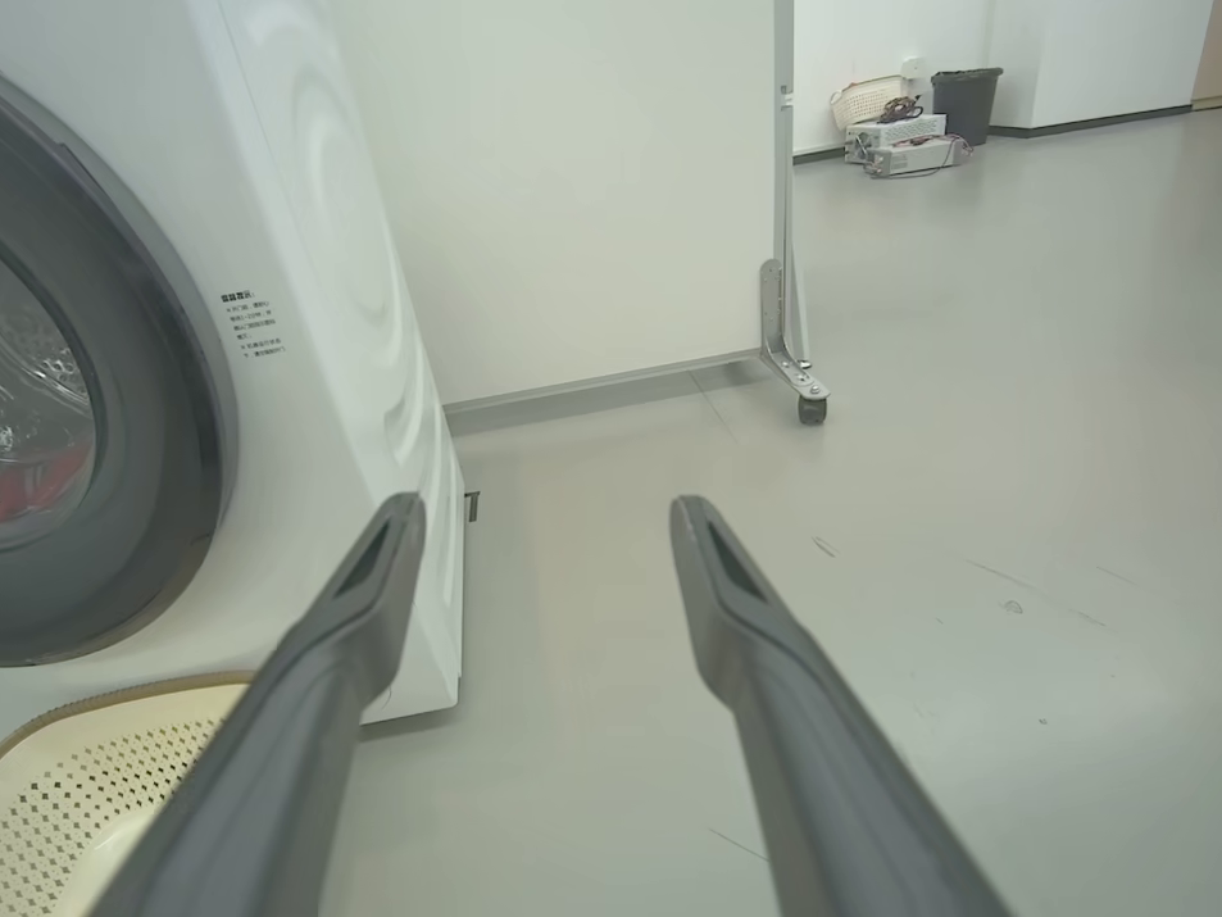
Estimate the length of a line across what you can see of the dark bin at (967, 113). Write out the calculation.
Actual size ≈ 24.5 cm
Edges: (967, 71), (967, 141)
Size in the image = 141 - 71 = 70 px
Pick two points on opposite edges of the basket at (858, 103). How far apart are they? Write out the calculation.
Actual size ≈ 30.8 cm
Edges: (832, 112), (905, 87)
Size in the image = √((905 - 832)² + (112 - 87)²) = 77 px
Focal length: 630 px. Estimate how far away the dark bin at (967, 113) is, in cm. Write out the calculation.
Distance = focal length · actual size / size in the image = 630 · 24.5 / 70 = 220.5 cm
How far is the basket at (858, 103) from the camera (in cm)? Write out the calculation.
Distance = focal length · actual size / size in the image = 630 · 30.8 / 77 = 252.0 cm
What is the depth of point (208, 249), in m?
0.383
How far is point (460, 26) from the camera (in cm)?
80.4
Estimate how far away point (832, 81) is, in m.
2.635
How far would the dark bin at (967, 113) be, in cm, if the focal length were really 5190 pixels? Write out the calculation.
Distance = focal length · actual size / size in the image = 5190 · 24.5 / 70 = 1816.5 cm
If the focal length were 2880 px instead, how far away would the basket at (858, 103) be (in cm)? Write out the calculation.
Distance = focal length · actual size / size in the image = 2880 · 30.8 / 77 = 1152.0 cm
